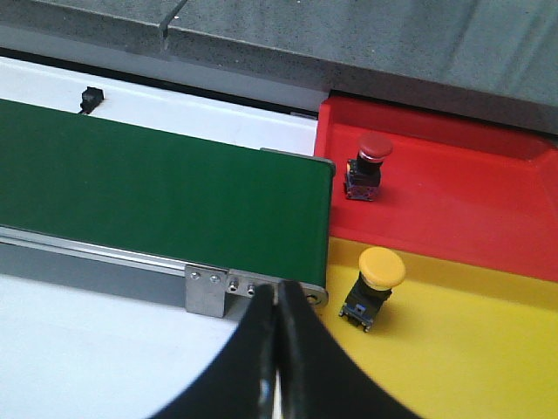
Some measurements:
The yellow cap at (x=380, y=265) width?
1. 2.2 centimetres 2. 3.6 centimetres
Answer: 2
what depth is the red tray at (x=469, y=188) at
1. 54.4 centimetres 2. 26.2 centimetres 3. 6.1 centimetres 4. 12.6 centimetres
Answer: 1
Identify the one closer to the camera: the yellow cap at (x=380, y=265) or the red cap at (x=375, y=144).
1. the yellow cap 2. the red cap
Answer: 1
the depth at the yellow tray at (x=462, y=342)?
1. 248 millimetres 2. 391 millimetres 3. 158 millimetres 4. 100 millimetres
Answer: 2
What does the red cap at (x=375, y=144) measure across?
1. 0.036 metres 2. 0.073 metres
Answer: 1
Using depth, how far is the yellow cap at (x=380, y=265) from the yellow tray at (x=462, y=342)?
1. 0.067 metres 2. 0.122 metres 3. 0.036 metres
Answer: 2
